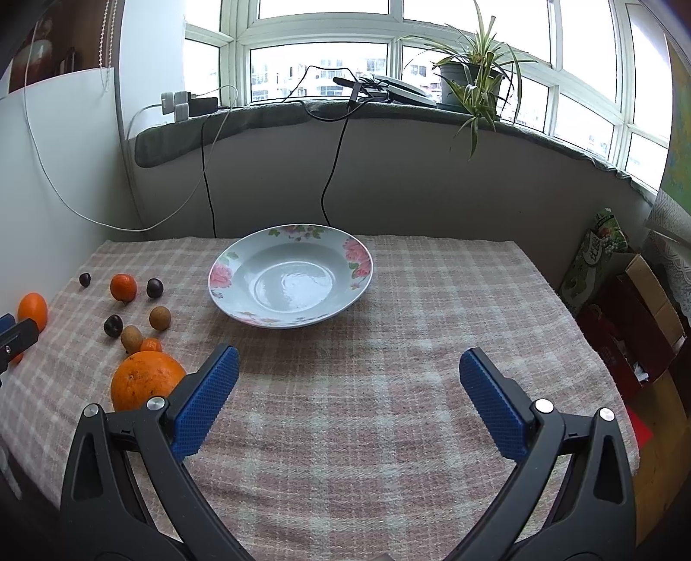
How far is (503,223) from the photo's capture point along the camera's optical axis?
1.689 ft

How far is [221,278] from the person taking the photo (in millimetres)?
268

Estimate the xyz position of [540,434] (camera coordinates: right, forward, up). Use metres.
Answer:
(0.052, 0.048, -0.044)

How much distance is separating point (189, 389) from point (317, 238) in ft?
0.923

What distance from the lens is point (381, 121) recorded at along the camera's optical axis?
40.6cm

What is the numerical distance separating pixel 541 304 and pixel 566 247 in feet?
1.525

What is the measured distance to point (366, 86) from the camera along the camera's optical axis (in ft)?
1.479

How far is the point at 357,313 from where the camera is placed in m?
0.271

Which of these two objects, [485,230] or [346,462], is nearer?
[346,462]

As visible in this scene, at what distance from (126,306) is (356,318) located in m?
0.301

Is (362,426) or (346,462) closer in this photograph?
(346,462)

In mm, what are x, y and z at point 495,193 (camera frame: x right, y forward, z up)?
(308, 475, 165)

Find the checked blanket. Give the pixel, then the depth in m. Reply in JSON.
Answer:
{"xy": [388, 410], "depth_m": 0.182}

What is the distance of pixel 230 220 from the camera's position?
50.1cm

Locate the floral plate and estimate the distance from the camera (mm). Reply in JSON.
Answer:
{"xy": [362, 263], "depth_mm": 290}

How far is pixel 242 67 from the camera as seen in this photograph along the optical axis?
2.839 feet

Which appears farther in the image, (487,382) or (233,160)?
(233,160)

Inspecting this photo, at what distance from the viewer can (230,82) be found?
34.76 inches

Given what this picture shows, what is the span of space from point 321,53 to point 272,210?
94.5cm
